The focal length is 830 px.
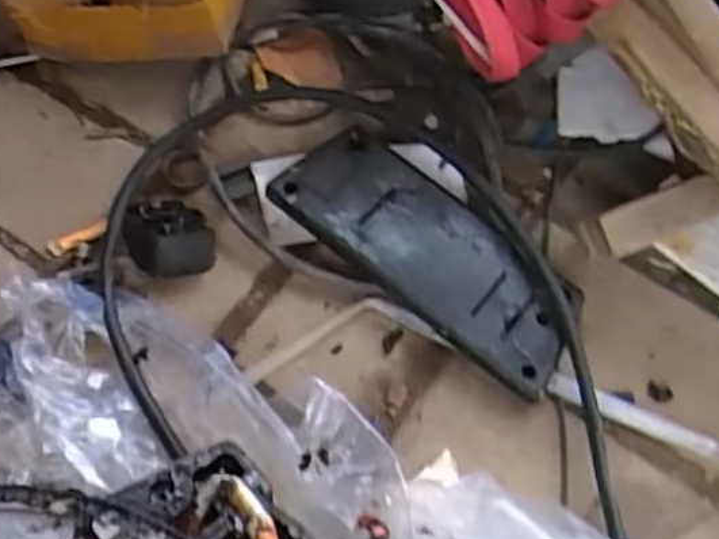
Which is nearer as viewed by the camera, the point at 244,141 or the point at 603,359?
the point at 603,359

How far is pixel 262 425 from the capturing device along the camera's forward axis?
0.391 metres

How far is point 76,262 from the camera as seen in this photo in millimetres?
473

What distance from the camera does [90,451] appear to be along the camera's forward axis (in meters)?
0.405

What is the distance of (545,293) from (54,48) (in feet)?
1.100

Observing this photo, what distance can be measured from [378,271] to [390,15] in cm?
18.0

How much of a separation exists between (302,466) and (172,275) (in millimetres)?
144

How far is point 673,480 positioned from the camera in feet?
1.427

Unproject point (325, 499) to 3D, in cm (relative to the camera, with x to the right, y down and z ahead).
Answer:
(-1.5, 10.3, 37.0)

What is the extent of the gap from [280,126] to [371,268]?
0.125 meters

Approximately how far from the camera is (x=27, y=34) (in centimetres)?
51.6

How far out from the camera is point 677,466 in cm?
43.9

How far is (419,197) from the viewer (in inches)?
18.80

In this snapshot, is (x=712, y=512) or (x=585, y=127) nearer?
(x=712, y=512)

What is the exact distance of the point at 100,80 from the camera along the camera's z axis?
0.532m

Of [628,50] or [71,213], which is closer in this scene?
[628,50]

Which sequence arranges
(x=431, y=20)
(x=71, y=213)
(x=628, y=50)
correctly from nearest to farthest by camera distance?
(x=628, y=50) → (x=71, y=213) → (x=431, y=20)

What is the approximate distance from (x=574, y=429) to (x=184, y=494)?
20.9 cm

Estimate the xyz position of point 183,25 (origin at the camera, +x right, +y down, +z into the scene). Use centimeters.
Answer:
(-10.4, -14.4, 49.0)

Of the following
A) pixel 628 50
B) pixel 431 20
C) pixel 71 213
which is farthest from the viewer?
pixel 431 20

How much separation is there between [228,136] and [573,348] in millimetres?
247

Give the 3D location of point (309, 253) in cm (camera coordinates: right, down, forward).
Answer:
(-2.9, -0.9, 48.6)

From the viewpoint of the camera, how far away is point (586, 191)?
0.517 m
